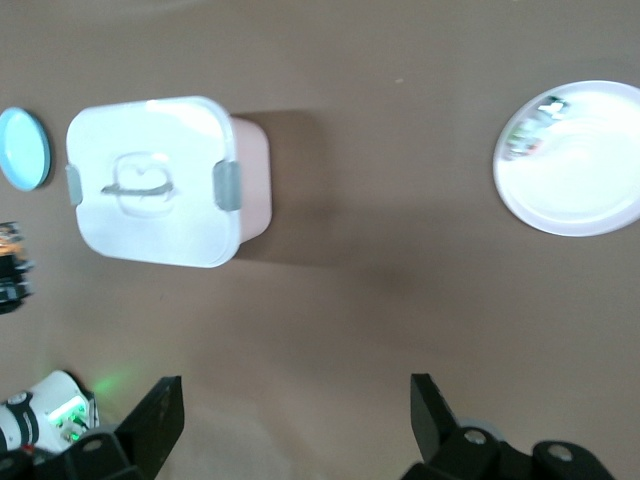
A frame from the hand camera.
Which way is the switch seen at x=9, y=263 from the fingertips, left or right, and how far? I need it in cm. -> 24.8 left
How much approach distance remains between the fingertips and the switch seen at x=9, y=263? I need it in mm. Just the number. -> 161
